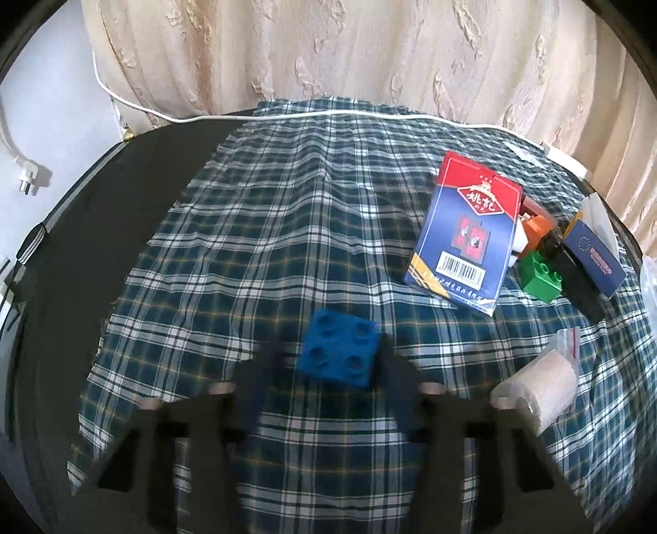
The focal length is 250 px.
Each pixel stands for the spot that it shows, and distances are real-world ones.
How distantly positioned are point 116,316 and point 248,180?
0.545 feet

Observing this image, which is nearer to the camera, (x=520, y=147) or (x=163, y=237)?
(x=163, y=237)

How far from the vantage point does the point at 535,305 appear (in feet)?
0.452

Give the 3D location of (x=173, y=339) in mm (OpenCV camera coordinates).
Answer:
(-86, 37, 123)

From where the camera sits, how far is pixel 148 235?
0.571ft

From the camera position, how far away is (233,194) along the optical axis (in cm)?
20.7

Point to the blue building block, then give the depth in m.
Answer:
[337, 354], 0.101 m

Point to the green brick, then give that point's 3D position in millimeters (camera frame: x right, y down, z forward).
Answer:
(539, 277), at (155, 2, 132)

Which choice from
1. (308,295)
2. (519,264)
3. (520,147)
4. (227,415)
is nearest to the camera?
(227,415)

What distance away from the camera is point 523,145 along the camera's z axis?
0.361 meters

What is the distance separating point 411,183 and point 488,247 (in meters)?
0.116

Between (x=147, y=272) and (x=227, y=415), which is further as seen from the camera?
(x=147, y=272)

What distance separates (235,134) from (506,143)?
0.487 m

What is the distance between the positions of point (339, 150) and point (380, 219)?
0.125 metres

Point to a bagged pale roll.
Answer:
(541, 386)

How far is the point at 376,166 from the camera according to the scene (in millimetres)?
237

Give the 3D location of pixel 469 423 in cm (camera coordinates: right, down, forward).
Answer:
(4.4, 4.5, 5.7)

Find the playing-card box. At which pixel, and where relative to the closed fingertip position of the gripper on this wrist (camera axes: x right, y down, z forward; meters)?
(466, 242), offset (0.081, -0.053, -0.005)

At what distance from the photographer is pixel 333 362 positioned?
0.100 metres

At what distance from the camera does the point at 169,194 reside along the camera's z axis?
0.209 meters

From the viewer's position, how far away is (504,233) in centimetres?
12.2
